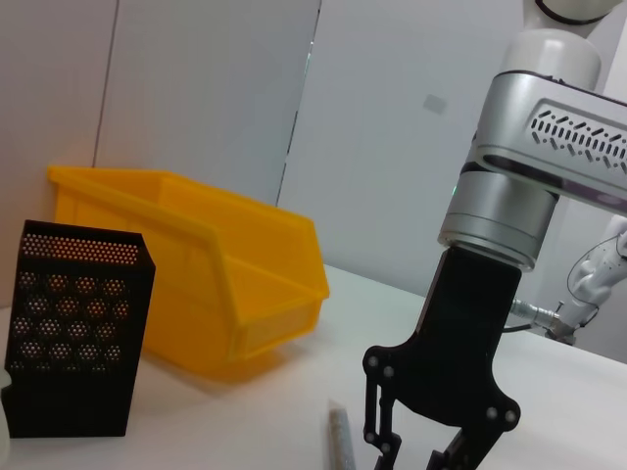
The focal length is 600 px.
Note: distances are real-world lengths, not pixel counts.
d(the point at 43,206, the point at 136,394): 197 millimetres
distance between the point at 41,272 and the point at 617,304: 2640 millimetres
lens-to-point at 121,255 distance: 401 millimetres
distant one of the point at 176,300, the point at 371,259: the point at 371,259
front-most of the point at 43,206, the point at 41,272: the point at 41,272
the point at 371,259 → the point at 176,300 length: 492 millimetres
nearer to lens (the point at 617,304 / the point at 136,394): the point at 136,394
